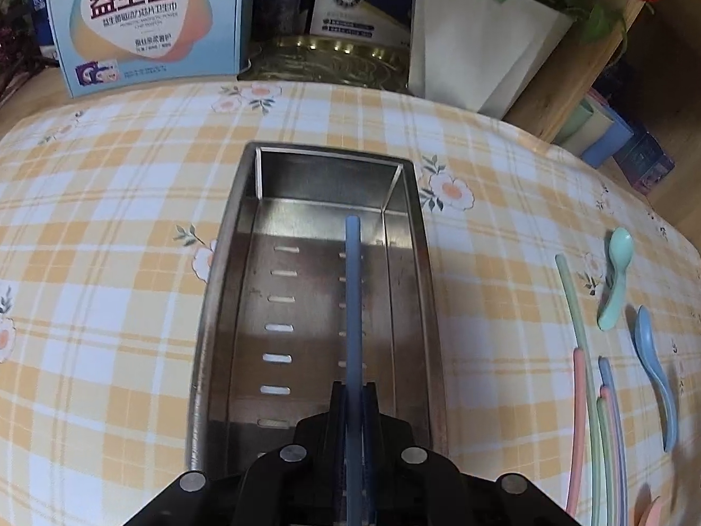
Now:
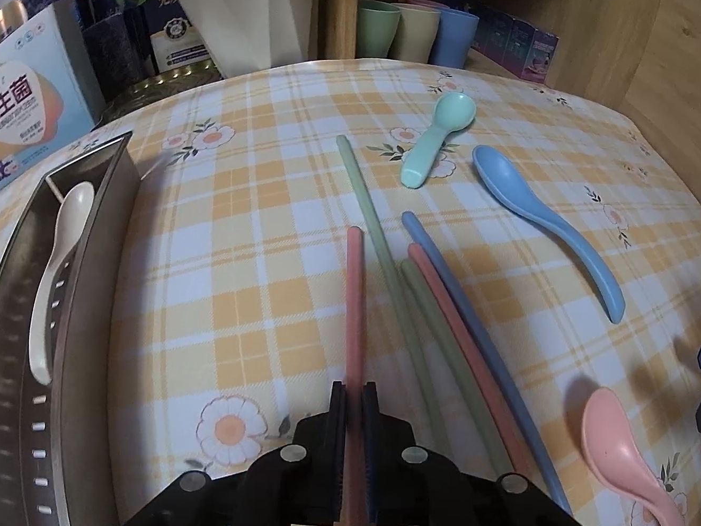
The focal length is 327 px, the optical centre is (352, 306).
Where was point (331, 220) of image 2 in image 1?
[566, 350]
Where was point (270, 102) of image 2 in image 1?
[492, 166]
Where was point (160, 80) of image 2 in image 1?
[312, 44]
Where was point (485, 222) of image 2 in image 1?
[630, 369]
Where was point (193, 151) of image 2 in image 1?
[437, 201]
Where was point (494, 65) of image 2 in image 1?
[615, 167]
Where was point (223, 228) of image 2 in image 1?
[499, 333]
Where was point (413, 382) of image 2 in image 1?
[591, 483]
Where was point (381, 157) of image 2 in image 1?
[585, 288]
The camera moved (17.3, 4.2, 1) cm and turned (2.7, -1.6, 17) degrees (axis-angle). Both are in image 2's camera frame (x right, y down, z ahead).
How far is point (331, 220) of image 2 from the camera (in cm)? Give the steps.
Same point in image 1: (566, 350)
Lens distortion: too large to triangulate
Depth by eye ≈ 18.1 cm
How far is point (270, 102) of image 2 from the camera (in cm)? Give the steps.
Same point in image 1: (492, 166)
Lens distortion: too large to triangulate
Depth by eye ≈ 25.9 cm
